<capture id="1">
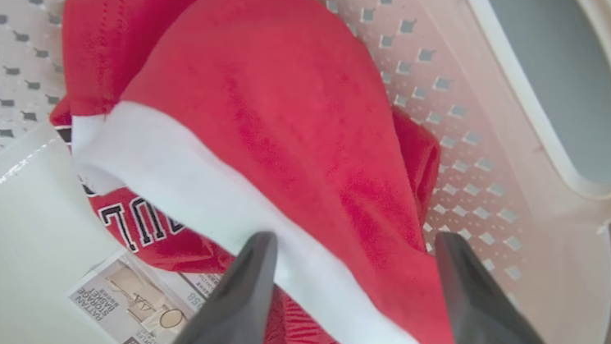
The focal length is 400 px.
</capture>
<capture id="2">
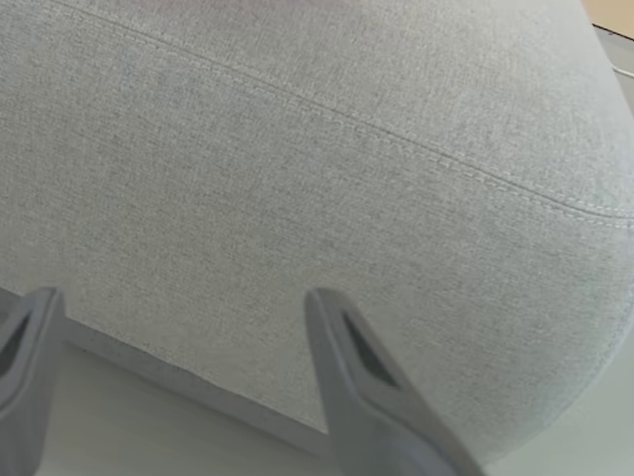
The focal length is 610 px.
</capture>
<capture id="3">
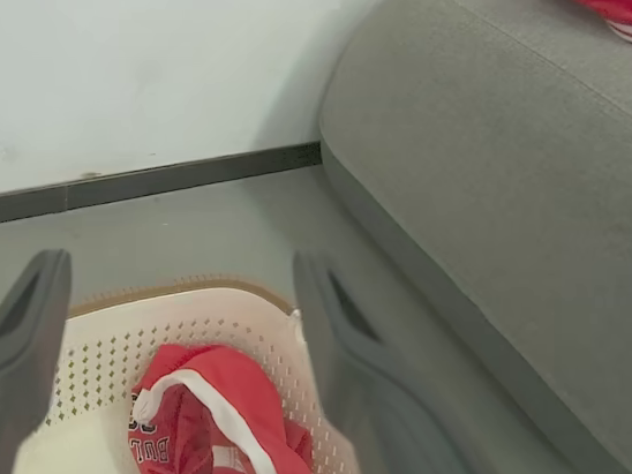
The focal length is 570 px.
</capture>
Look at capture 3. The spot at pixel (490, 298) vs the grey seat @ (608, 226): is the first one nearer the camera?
no
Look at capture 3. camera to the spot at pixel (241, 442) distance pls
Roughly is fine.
0.41 metres
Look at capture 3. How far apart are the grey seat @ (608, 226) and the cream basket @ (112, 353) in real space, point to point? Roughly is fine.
0.42 metres
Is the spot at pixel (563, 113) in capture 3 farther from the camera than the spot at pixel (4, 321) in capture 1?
yes
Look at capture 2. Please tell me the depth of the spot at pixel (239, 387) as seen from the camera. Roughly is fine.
0.43 metres
